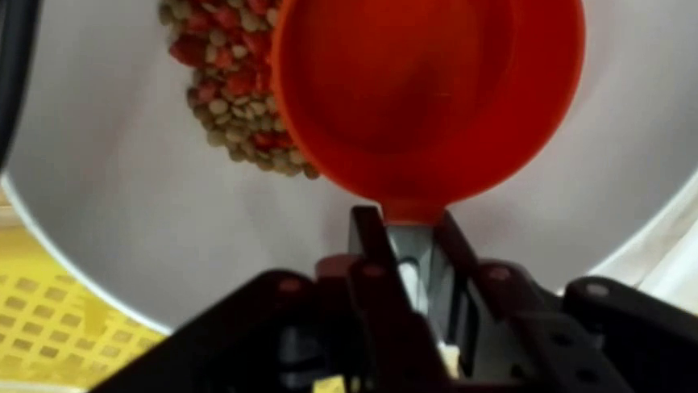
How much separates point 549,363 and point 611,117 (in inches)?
4.61

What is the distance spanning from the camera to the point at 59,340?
22.8 centimetres

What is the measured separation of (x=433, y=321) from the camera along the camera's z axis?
150 mm

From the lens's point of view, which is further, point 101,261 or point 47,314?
point 47,314

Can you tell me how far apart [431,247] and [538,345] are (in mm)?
61

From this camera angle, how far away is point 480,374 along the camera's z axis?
0.12 metres

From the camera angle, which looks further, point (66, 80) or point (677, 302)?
point (677, 302)

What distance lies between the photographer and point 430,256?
0.526 ft

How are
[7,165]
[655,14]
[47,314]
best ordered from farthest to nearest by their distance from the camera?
[47,314]
[655,14]
[7,165]

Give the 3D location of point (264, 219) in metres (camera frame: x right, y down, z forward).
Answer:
(-0.027, 0.007, 0.188)

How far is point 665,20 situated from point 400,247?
0.10 m

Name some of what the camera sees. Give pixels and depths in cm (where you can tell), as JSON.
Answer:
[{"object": "red scoop", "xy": [428, 42], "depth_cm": 18.4}, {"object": "bowl", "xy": [130, 244]}]

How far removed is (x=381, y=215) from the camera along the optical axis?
163mm

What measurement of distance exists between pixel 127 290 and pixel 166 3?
76 millimetres

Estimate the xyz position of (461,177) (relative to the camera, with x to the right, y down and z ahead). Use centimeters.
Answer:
(3.4, -0.6, 18.3)

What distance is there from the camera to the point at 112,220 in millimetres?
148

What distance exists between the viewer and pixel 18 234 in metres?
0.21

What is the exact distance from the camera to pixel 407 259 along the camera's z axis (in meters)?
0.16
